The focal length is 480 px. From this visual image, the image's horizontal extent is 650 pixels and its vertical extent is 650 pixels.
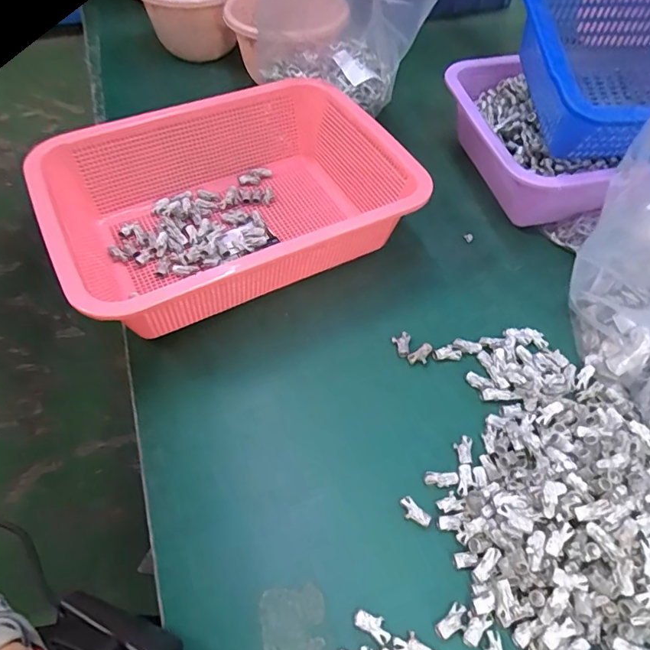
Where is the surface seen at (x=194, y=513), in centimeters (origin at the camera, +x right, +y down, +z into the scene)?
(-8.7, 12.6, 31.9)

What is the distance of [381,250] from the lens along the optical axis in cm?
45.8

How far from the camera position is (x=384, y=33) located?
504 millimetres

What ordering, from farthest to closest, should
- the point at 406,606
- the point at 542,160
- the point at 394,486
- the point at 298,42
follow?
the point at 298,42 > the point at 542,160 > the point at 394,486 > the point at 406,606

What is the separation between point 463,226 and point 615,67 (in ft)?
0.72

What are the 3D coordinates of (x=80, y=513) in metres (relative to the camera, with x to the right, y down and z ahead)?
(-0.502, 0.387, 0.981)

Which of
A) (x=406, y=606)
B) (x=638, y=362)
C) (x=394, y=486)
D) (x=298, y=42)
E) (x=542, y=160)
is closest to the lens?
(x=406, y=606)

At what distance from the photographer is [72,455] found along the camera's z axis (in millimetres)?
1049

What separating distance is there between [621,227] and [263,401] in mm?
335

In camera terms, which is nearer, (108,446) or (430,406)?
(430,406)

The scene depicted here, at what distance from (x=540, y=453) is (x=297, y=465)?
169mm

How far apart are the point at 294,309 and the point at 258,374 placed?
6.9cm

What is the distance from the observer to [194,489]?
0.33 m

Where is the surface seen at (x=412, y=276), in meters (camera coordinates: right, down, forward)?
(0.081, -0.045, 0.442)

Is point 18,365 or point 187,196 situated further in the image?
point 18,365

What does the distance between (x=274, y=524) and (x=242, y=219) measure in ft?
0.93

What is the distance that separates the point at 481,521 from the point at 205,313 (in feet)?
0.85

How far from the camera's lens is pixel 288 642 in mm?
281

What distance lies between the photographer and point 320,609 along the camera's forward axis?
0.29m

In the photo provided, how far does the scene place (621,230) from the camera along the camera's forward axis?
41.0 cm

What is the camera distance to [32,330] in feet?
3.96

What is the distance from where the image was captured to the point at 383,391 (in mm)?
380

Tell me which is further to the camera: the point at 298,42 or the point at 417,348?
the point at 298,42
